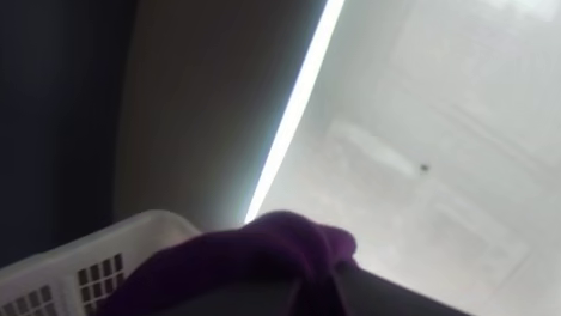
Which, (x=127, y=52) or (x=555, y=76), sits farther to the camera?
(x=127, y=52)

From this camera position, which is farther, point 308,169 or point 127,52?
point 127,52

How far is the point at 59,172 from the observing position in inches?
43.05

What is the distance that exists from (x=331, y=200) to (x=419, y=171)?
0.603ft

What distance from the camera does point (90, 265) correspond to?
542mm

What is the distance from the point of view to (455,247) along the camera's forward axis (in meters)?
0.619

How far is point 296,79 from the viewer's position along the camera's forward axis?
2.412 feet

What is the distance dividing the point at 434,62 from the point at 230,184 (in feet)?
1.698

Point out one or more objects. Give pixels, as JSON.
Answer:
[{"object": "purple cloth", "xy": [247, 256]}]

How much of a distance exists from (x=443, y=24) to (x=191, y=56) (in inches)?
22.08

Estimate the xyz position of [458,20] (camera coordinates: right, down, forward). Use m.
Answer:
(0.255, -0.200, 0.535)

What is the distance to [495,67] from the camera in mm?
518

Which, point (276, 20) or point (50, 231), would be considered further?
point (50, 231)

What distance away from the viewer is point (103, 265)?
561mm

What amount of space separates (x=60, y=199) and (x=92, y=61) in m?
0.439

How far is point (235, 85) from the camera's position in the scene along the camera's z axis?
32.84 inches

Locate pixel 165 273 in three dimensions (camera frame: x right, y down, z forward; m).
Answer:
(-0.028, 0.028, 0.096)

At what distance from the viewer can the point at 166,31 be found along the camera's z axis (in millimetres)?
942
